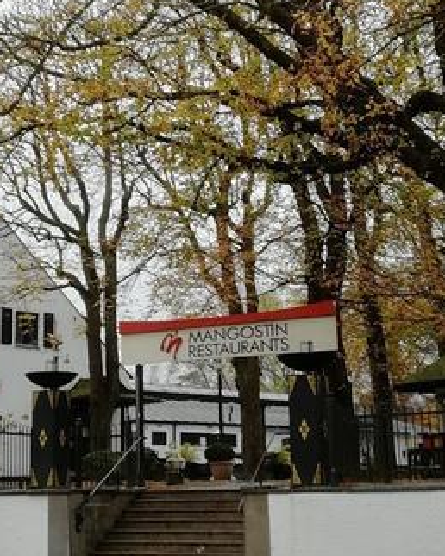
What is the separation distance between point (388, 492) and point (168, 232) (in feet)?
37.9

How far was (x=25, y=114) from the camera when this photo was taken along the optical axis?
42.6ft

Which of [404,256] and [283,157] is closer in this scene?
[283,157]

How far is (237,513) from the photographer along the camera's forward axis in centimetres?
1606

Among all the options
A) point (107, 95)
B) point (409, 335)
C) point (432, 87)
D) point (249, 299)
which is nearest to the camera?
point (107, 95)

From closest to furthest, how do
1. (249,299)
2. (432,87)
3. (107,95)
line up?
1. (107,95)
2. (432,87)
3. (249,299)

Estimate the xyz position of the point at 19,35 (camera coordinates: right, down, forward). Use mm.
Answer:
(-2716, -3244, 13775)

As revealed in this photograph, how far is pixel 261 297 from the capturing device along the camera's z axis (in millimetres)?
28490

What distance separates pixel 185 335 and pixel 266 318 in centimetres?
142

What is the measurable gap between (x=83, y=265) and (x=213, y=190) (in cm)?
678

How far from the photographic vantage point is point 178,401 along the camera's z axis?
4143 cm

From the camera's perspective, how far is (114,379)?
27.3 m

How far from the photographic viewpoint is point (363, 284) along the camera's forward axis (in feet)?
72.8

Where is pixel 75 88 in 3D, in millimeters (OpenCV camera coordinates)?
(-1864, -2382, 12997)

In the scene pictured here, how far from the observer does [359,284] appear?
22.3 meters

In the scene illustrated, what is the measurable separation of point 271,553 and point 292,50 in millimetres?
7578

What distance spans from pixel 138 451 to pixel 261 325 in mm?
3638

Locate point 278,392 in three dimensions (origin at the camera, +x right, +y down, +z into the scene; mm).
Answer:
(2686, 5528, 49720)

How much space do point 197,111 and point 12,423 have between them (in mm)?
6669

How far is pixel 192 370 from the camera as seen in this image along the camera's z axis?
227 feet

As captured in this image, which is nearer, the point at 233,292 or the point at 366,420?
the point at 366,420

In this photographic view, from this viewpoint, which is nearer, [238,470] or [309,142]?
[309,142]

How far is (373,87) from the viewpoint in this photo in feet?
42.5
